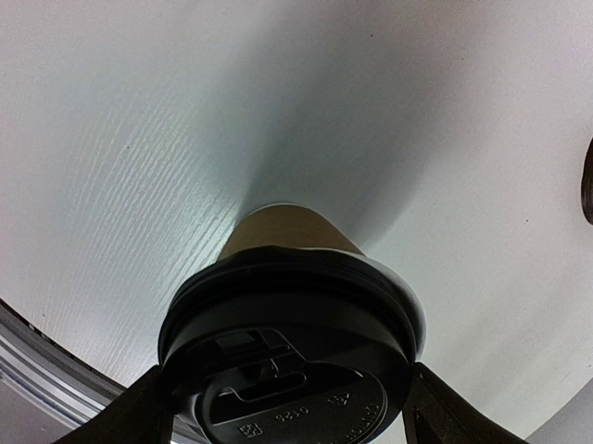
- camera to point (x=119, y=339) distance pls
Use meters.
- 0.208 m from the camera.
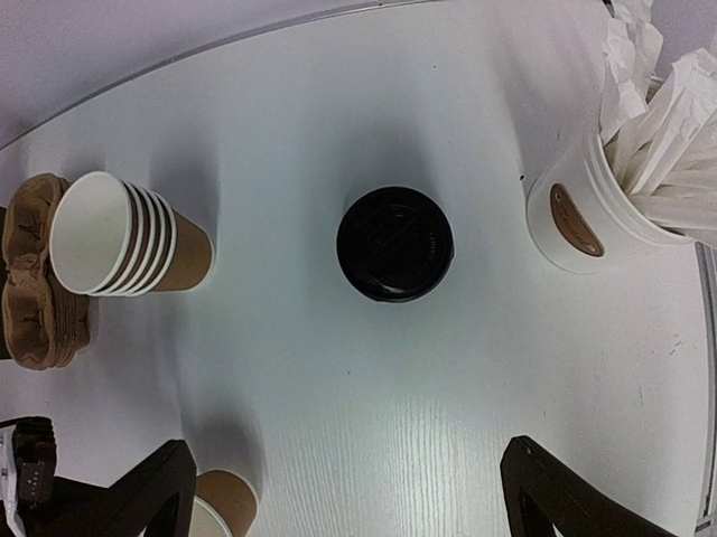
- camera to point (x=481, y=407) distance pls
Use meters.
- 0.301 m from the camera.
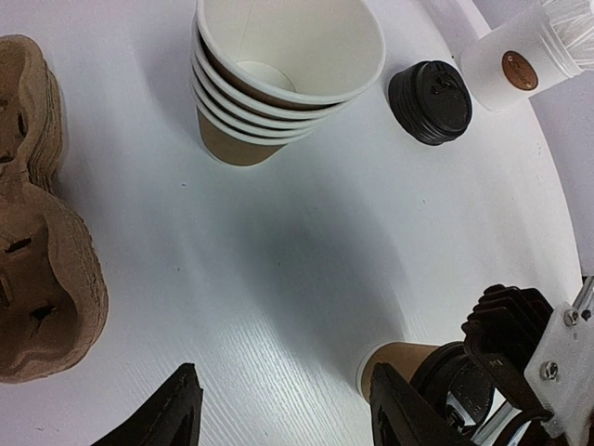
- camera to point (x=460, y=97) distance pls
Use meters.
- 0.290 m from the camera.
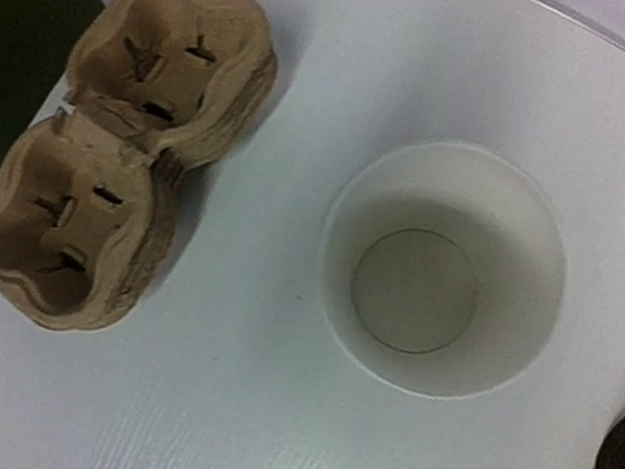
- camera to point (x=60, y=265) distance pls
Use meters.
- 0.273 m from the camera.
